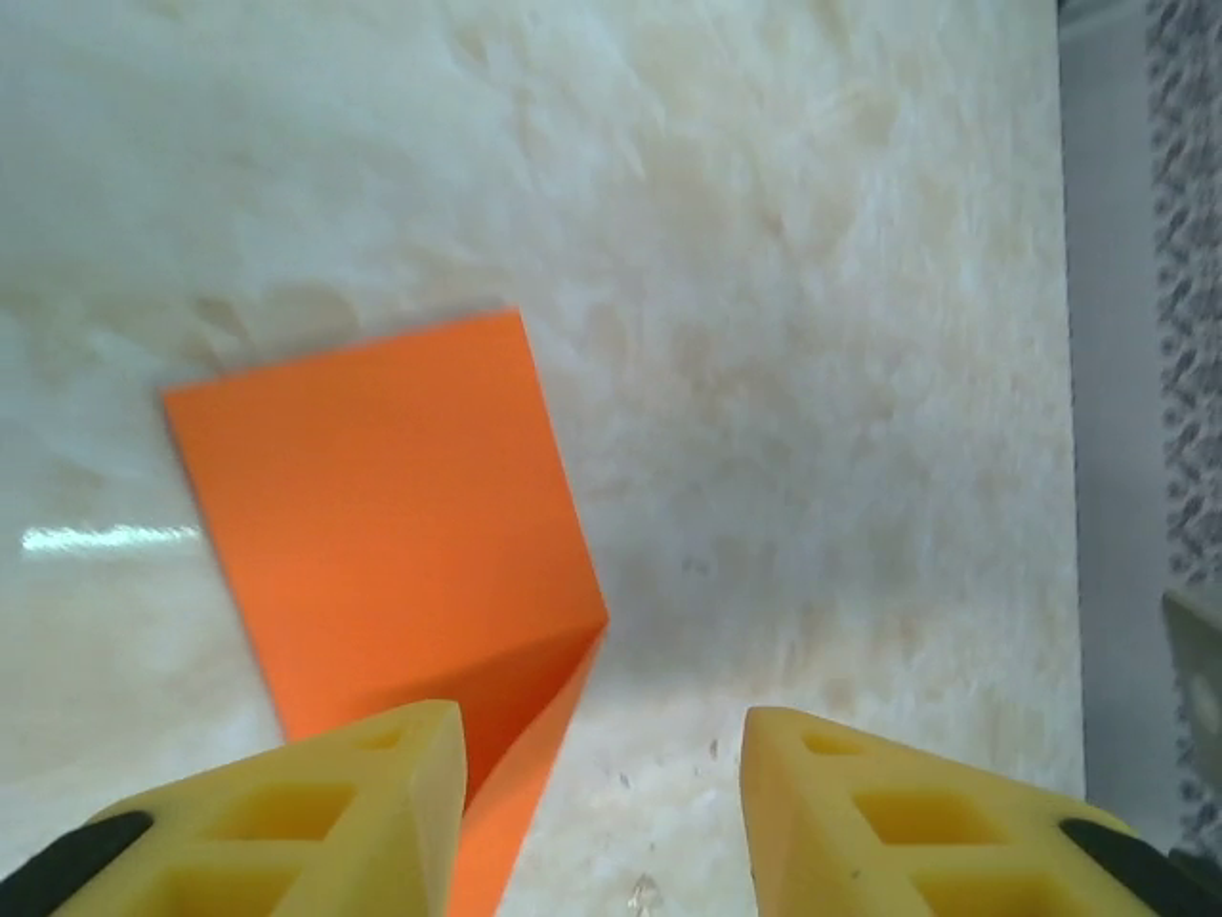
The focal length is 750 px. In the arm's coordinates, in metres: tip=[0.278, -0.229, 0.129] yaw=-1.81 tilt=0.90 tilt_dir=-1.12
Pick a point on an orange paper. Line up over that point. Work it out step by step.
Orange paper: pixel (379, 482)
Where the gripper would land: (257, 630)
Gap right in the image ≈ 0.029 m
Gap up in the image ≈ 0.036 m
Image right, in the arm's axes = (cos(yaw), sin(yaw)) = (cos(-1.81), sin(-1.81)) = (-0.237, -0.972)
Image up, in the arm's axes = (-sin(yaw), cos(yaw)) = (0.972, -0.237)
Move = gap right * image right + gap up * image up = 0.029 * (-0.237, -0.972) + 0.036 * (0.972, -0.237) = (0.028, -0.037) m
Target = tip + move = (0.278, -0.229) + (0.028, -0.037) = (0.306, -0.266) m
Distance to move = sqrt(0.028^2 + (-0.037)^2) = 0.046 m
Lined up before moving (within 0.02 m)? 0.046 >= 0.02, so no
